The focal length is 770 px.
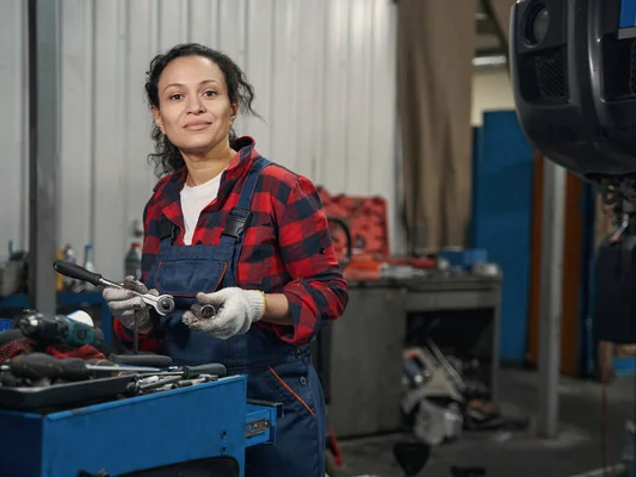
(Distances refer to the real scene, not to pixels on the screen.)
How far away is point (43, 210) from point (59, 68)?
111 cm

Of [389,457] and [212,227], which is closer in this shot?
[212,227]

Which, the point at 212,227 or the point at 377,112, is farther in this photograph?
the point at 377,112

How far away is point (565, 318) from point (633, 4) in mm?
3800

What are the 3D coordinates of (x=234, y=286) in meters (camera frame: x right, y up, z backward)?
(-0.15, -0.09, -1.42)

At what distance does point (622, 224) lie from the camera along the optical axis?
8.77 feet

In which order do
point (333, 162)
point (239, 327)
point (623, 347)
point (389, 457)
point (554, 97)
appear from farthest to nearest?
1. point (623, 347)
2. point (333, 162)
3. point (389, 457)
4. point (554, 97)
5. point (239, 327)

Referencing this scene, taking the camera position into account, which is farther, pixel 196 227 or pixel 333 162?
pixel 333 162

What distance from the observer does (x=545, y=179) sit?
3.87 meters

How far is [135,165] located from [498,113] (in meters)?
3.15

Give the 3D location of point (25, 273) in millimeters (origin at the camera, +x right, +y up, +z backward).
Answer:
(-1053, -127, -2768)

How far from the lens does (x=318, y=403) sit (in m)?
1.51

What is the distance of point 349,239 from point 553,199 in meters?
1.58

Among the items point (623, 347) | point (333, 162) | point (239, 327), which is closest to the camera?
point (239, 327)

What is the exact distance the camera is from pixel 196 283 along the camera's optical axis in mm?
1425

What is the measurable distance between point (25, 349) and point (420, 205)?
377cm

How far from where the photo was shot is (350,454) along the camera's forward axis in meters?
3.46

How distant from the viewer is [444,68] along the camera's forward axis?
15.4 feet

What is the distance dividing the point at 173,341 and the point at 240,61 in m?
2.61

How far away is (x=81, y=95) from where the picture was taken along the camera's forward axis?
10.7ft

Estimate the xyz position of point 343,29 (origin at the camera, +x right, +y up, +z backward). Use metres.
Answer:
(0.14, 1.18, -4.35)

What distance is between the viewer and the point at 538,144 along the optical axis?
219cm

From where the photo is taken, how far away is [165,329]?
4.88 ft
